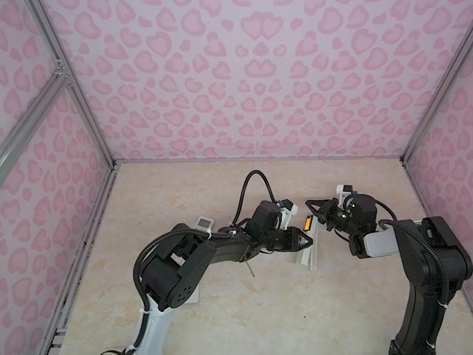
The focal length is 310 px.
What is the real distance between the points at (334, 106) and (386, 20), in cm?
29.5
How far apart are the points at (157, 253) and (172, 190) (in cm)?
59.7
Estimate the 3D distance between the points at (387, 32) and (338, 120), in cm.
32.0
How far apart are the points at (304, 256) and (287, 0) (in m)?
0.709
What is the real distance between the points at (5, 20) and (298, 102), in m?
0.832
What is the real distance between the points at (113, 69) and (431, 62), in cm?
99.1
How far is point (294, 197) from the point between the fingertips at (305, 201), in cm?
12.6
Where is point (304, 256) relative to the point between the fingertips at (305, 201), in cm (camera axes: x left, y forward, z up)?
2.4, -10.0, -15.3
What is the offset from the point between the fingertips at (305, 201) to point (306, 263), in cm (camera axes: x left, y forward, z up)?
2.0, -10.4, -17.2
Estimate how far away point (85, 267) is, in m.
0.967
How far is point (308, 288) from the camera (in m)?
0.902
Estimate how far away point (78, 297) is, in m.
0.897
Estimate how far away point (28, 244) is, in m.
0.826
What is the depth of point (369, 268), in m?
0.947
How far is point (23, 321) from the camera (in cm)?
79.4
